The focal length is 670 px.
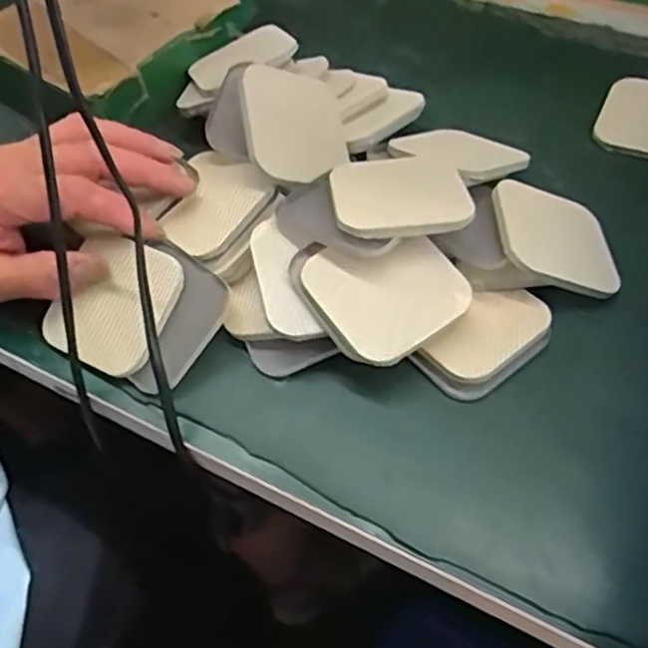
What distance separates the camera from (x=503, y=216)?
33.1cm

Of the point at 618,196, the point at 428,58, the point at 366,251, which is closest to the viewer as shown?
the point at 366,251

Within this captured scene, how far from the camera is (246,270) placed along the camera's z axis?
332 millimetres

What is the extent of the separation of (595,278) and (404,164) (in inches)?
4.49

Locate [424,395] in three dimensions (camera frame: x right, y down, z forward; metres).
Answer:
(0.047, 0.034, 0.315)

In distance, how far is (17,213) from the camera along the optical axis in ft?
1.029

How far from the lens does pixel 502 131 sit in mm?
407

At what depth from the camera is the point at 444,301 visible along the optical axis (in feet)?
1.004

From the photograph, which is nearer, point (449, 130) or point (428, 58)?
point (449, 130)

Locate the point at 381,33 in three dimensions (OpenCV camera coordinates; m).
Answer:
(0.042, -0.213, 0.489)

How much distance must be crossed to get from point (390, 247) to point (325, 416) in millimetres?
84

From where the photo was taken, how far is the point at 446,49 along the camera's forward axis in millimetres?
474

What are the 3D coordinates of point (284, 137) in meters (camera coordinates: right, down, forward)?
(-0.023, -0.109, 0.389)

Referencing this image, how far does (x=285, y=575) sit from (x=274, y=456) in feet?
1.480

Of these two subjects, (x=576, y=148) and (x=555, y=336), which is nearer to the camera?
(x=555, y=336)

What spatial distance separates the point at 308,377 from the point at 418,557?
9.7 centimetres

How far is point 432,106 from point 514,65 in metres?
0.078

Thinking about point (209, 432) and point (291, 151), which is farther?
point (291, 151)

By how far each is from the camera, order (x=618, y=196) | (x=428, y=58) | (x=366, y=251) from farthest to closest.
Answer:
(x=428, y=58) → (x=618, y=196) → (x=366, y=251)

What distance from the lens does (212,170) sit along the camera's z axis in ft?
1.207

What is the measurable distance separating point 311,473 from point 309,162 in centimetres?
18.6

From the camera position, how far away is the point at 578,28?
18.73 inches

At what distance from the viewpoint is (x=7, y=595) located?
14.66 inches
